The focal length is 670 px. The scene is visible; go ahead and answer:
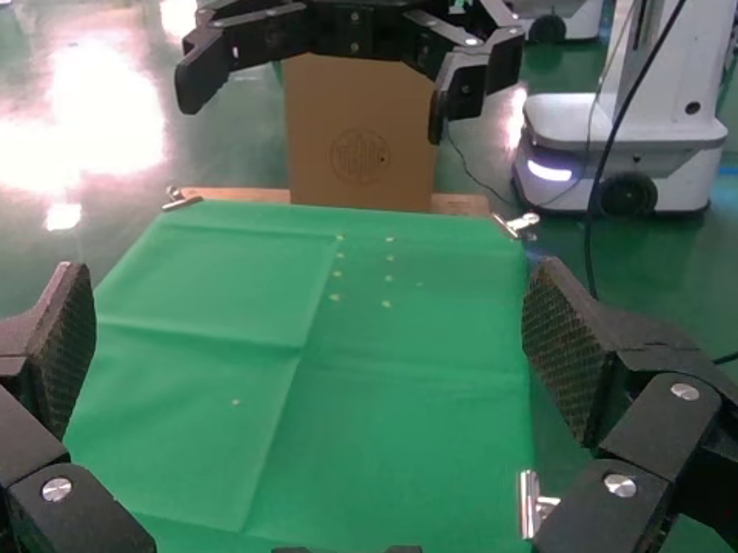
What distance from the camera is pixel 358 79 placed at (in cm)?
181.8

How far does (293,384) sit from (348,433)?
0.098 m

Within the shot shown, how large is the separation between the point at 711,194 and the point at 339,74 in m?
1.728

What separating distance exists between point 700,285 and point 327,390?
1.848 metres

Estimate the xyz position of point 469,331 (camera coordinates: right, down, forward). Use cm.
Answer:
(12.6, 7.2, 91.5)

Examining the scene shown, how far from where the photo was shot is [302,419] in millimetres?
763

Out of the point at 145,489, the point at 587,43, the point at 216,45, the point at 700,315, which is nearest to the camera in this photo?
the point at 216,45

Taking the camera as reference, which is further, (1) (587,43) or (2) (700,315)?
(1) (587,43)

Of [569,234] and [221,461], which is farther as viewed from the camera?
[569,234]

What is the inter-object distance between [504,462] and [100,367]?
48.7 centimetres

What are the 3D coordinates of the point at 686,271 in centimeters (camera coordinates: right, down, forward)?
(101.7, -1.9, 236.1)

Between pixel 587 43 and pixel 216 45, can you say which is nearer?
pixel 216 45

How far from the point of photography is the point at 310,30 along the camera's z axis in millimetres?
331

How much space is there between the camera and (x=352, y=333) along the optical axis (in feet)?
2.943

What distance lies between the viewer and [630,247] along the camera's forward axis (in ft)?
8.071

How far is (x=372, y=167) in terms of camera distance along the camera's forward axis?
198.2 cm

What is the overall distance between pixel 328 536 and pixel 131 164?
2838 millimetres

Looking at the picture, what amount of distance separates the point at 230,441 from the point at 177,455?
2.31 inches

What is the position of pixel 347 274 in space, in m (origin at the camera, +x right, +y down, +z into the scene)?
(-0.036, -0.003, 1.011)

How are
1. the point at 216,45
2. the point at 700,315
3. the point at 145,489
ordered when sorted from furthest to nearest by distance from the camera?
the point at 700,315
the point at 145,489
the point at 216,45

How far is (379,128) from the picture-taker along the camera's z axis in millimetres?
1907

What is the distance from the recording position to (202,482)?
68.2cm

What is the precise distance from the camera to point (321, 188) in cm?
202.8
